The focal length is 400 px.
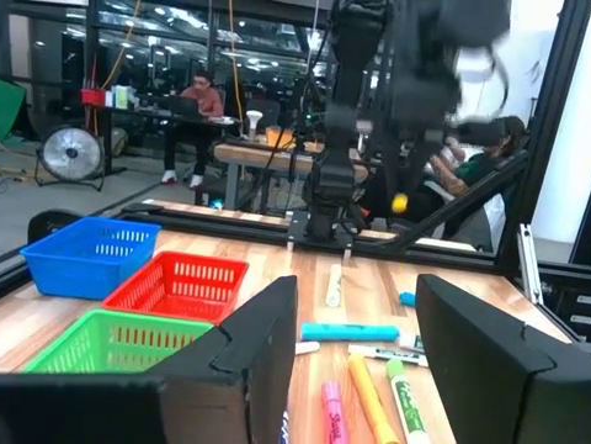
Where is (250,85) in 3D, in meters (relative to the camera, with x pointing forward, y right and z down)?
(3.946, -0.430, -1.328)

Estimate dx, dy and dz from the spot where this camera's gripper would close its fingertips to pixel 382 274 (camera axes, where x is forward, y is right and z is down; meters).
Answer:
(0.574, 0.133, 0.070)

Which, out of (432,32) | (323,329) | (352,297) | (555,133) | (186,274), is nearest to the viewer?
(432,32)

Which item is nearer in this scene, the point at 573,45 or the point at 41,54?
the point at 573,45

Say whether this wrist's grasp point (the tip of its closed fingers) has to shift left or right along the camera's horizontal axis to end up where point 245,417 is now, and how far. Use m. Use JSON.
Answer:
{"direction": "left", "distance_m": 0.025}

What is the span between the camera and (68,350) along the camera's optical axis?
13.13 inches

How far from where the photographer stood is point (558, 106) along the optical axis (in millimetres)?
650

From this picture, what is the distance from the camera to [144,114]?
363.9 cm

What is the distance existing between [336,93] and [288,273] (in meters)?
0.30

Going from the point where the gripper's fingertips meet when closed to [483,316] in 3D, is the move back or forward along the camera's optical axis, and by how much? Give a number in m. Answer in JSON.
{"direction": "back", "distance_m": 0.032}

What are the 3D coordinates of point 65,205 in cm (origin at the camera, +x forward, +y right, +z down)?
(340.4, -187.9, -13.6)

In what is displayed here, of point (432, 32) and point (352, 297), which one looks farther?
point (352, 297)

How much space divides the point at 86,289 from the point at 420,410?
1.307ft

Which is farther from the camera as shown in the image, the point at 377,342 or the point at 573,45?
the point at 573,45

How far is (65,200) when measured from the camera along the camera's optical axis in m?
3.55

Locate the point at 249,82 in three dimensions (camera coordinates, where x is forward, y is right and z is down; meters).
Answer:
(3.943, -0.442, -1.364)

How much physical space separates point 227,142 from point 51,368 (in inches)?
74.49

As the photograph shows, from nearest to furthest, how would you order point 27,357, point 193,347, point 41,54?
point 193,347 < point 27,357 < point 41,54

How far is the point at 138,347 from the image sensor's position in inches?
14.67

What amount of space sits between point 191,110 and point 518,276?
10.929 feet

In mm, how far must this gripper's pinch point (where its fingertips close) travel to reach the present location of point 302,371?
329

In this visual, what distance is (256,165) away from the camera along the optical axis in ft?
6.61

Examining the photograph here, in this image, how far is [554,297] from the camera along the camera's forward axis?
73.0 centimetres

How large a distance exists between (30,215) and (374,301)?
3395 mm

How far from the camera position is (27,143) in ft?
13.73

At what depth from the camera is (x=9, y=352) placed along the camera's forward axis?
1.294 feet

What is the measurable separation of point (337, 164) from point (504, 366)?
25.73 inches
